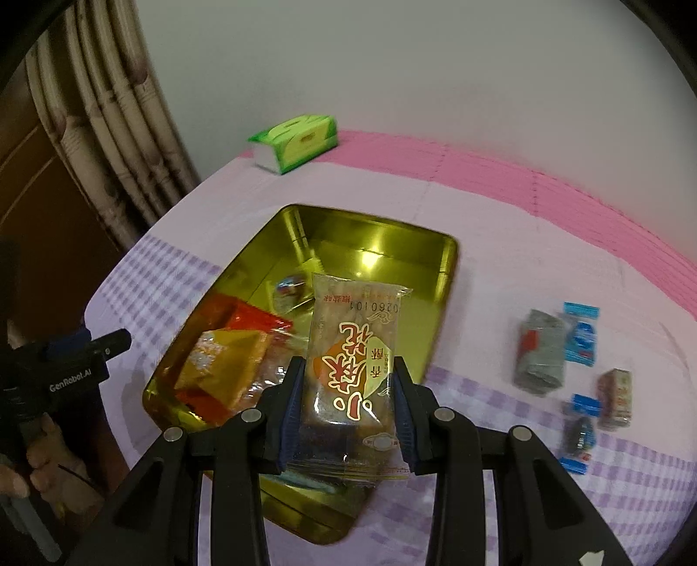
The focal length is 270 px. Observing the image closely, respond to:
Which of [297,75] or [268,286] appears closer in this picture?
[268,286]

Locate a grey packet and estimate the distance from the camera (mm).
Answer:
[538,353], 157 mm

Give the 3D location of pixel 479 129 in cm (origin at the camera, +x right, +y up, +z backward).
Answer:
(22.0, 27.9, -34.3)

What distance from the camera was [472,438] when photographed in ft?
0.209

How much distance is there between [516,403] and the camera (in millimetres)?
162

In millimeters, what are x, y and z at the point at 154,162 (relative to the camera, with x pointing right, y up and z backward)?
(-692, 484, -691)

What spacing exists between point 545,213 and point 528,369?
0.245 metres

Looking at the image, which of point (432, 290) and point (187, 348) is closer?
point (187, 348)

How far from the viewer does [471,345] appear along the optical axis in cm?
19.6

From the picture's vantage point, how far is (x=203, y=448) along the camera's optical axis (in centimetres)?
6.4

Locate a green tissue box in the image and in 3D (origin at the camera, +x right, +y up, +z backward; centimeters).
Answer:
[296, 141], at (-8.1, 24.8, -37.4)

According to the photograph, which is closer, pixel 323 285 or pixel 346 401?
pixel 346 401

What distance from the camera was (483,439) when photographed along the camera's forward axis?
6.6cm

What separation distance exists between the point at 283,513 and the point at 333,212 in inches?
9.87

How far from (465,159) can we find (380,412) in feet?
1.366

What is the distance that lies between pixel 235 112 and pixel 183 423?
2.401 ft

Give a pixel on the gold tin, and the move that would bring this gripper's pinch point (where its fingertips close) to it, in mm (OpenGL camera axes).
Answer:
(384, 244), offset (33, 86, -116)

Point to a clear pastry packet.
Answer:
(353,362)

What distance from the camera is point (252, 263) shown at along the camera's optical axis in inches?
9.39

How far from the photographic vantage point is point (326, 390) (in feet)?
0.328

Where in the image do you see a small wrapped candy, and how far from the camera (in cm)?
[290,287], 22.6 cm

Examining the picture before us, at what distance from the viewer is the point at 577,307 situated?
6.93 inches

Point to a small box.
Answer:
(614, 399)
